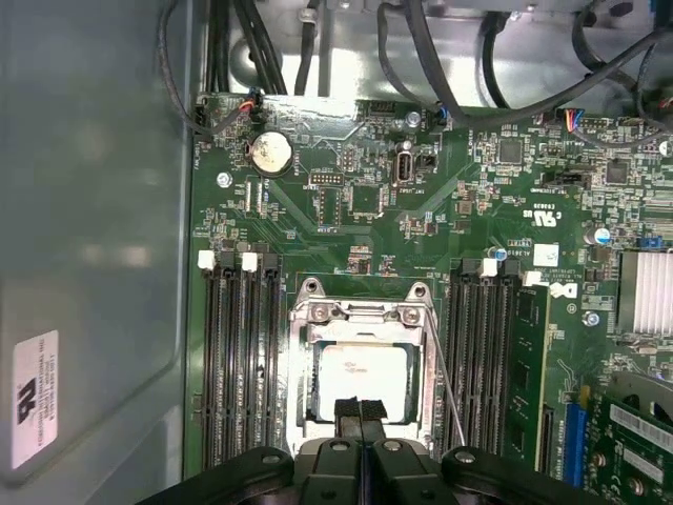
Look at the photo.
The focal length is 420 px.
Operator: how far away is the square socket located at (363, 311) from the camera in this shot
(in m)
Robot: Approximately 0.214 m
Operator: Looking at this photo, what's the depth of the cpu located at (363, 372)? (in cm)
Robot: Approximately 21.2 cm
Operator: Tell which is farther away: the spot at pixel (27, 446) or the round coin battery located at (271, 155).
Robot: The round coin battery located at (271, 155)
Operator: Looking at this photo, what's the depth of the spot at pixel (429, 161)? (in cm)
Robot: Approximately 21.1 cm
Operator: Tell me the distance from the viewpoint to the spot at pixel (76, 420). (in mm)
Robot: Approximately 124 mm
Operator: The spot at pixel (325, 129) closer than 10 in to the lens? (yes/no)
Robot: Yes
